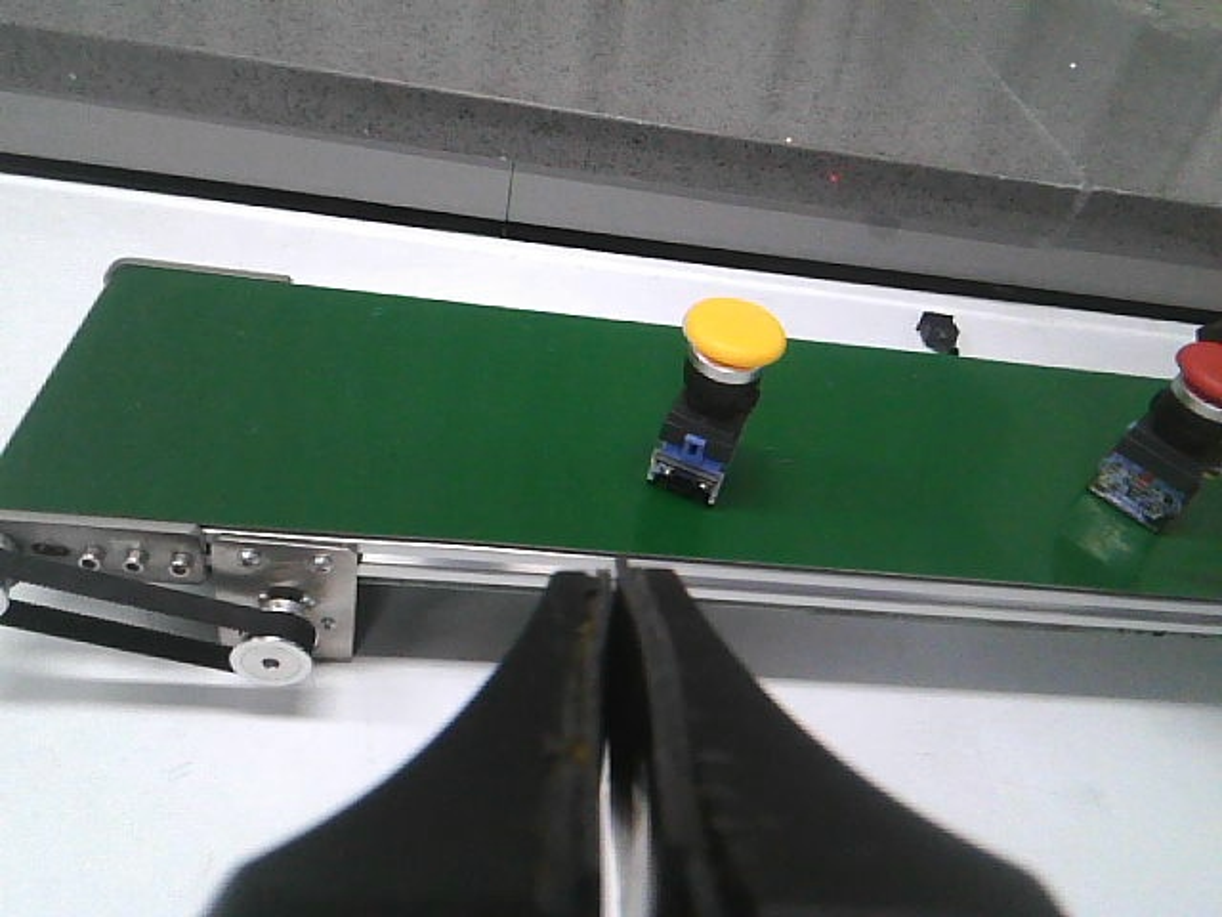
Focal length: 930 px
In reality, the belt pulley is 27 mm wide.
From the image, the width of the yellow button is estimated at 37 mm.
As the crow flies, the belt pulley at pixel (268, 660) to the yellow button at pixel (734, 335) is 200 mm.
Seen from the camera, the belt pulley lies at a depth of 331 mm.
